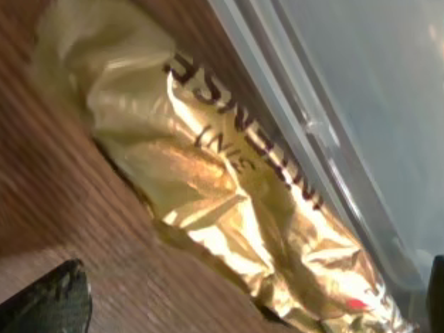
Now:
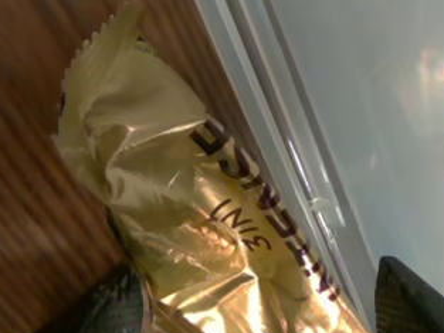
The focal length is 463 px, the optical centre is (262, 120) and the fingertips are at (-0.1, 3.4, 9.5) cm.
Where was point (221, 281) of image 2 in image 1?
[217, 202]
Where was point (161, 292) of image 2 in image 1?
[160, 211]
